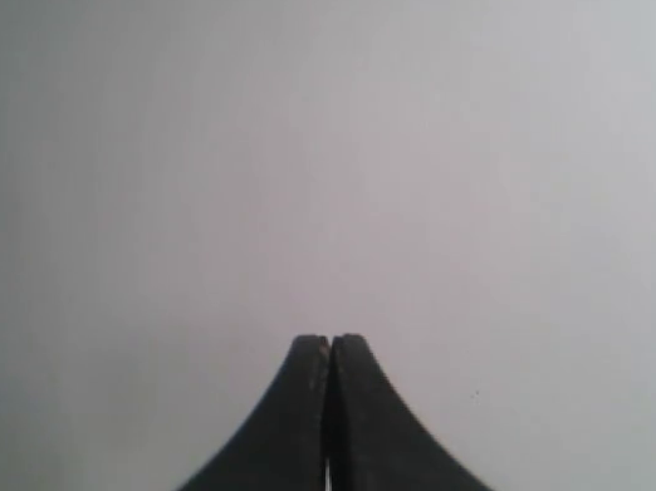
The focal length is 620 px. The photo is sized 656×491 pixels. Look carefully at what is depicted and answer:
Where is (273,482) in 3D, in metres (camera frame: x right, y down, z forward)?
(-0.006, 0.026, 0.071)

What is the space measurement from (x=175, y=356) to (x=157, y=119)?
14.3cm

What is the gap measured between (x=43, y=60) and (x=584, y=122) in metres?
0.335

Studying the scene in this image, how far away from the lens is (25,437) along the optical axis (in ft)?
1.197

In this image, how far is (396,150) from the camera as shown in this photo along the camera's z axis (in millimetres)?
385

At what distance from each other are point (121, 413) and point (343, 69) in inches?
9.53

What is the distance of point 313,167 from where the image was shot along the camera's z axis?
15.15 inches

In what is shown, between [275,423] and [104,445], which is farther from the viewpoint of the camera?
[104,445]

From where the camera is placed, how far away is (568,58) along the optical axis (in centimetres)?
37.4

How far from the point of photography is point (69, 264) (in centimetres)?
37.2

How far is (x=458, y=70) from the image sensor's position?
0.376 m

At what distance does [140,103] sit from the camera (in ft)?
1.246

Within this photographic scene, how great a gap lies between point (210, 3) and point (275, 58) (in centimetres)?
5.4

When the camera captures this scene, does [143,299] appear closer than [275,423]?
No

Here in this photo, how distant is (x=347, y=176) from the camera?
15.14 inches

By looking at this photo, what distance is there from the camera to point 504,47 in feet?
1.234

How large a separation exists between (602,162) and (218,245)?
0.783ft

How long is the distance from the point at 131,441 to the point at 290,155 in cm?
19.0

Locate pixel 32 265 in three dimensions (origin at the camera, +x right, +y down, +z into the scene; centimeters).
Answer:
(-17.6, 1.2, 37.2)

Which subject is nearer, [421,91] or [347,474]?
[347,474]

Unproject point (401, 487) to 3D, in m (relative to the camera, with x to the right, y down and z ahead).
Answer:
(0.008, 0.027, 0.071)
